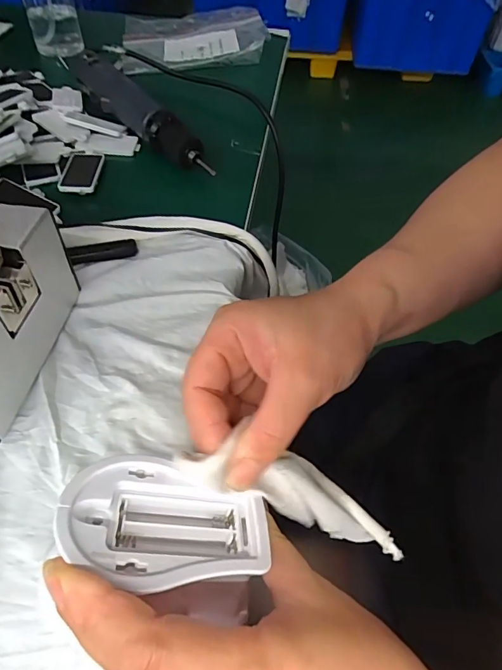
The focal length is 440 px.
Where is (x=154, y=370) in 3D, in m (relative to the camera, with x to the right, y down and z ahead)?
(-0.065, 0.024, 0.302)

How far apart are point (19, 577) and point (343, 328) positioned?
0.206m

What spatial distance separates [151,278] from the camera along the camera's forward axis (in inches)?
13.74

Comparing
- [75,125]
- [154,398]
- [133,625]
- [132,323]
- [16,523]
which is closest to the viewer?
[133,625]

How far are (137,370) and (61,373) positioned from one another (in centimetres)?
5.0

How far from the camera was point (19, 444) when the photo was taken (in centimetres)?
26.6

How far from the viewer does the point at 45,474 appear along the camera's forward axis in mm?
256

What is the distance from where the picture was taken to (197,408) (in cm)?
21.7

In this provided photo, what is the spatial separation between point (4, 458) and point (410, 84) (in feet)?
7.849

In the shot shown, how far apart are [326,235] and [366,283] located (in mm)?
1510

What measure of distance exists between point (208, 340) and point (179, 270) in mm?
147

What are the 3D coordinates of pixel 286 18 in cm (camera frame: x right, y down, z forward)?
(16.6, -146.4, 205.5)

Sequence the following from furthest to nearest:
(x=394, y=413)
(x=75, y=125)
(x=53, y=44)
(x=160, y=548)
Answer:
1. (x=53, y=44)
2. (x=75, y=125)
3. (x=394, y=413)
4. (x=160, y=548)

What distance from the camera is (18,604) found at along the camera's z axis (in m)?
0.218

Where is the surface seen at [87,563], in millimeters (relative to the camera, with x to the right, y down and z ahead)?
(-61, 85, 167)

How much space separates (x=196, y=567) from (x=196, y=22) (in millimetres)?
746

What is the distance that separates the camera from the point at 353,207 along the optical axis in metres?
1.689

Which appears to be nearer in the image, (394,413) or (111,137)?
(394,413)

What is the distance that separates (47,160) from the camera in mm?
437

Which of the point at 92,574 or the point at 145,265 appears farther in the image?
the point at 145,265

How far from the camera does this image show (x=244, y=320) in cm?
22.3

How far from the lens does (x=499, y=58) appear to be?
2010mm

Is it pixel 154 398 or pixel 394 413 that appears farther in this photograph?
pixel 394 413
